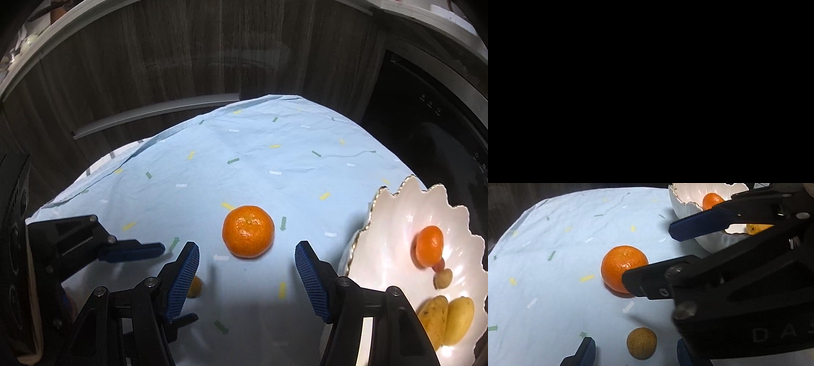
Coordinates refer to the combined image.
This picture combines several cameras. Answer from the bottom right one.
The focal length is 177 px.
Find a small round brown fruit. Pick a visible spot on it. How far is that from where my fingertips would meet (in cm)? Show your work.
Where the fingertips would meet: at (635, 341), depth ≈ 13.1 cm
Small round brown fruit: at (641, 343), depth ≈ 12.0 cm
Ahead = object depth − fingertip depth = 12.0 − 13.1 = -1.1 cm
Right of the fingertips ≈ 0.4 cm
Down from the fingertips ≈ -0.2 cm
Total distance = √(ahead² + right² + down²) = √((-1.1)² + 0.4² + (-0.2)²) = 1.2 cm
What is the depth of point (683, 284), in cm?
6.6
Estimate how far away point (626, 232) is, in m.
0.231
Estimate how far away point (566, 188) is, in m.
0.503
